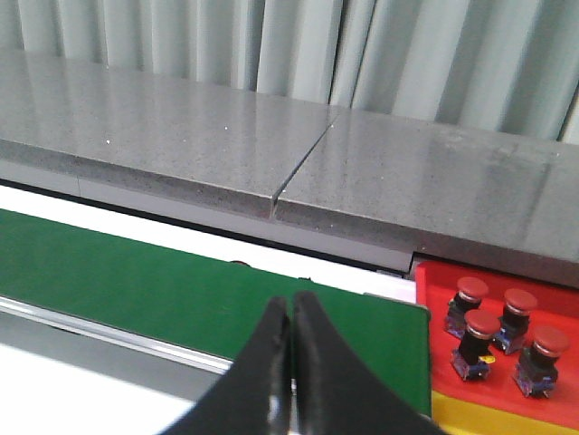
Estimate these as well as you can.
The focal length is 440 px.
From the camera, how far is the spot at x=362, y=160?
~859 mm.
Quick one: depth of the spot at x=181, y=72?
~1396 mm.
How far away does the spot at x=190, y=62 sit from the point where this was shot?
~1364 mm.
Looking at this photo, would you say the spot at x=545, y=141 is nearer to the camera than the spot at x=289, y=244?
No.
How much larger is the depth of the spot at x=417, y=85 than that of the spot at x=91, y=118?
~300 mm.
